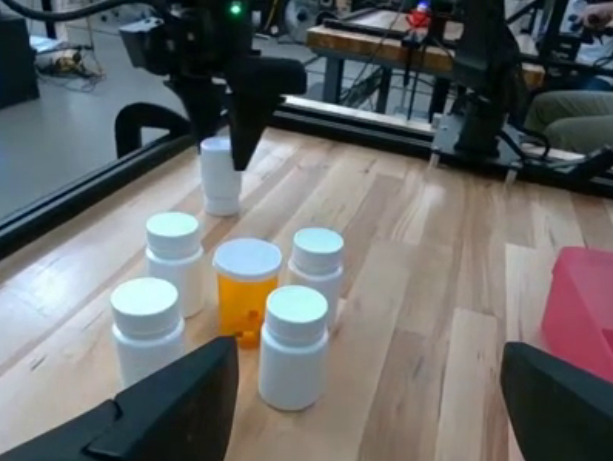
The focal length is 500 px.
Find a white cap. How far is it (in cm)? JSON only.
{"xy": [147, 296], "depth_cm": 27.6}
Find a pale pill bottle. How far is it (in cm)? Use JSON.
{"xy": [150, 327], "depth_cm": 26.9}
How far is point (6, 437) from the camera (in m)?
0.271
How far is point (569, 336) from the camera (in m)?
0.351
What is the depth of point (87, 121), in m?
3.169
